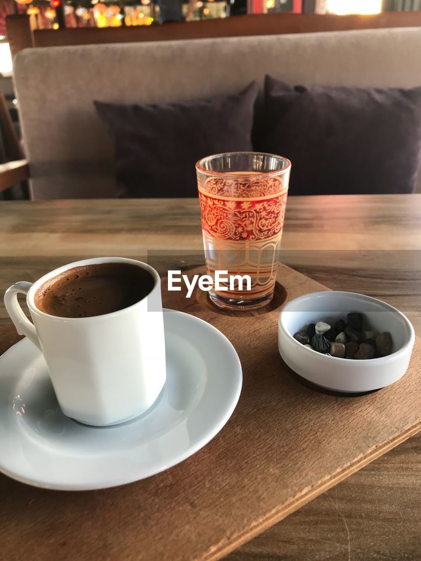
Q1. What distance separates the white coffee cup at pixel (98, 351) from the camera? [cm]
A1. About 27.6 centimeters.

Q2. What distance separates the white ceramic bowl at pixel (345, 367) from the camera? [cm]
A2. About 29.5 centimeters.

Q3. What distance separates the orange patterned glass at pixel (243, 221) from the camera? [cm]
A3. About 37.7 centimeters.

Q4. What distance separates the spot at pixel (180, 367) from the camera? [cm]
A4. About 32.2 centimeters.

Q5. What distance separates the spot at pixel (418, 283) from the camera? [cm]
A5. About 42.3 centimeters.

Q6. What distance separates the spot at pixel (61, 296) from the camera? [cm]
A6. About 29.6 centimeters.

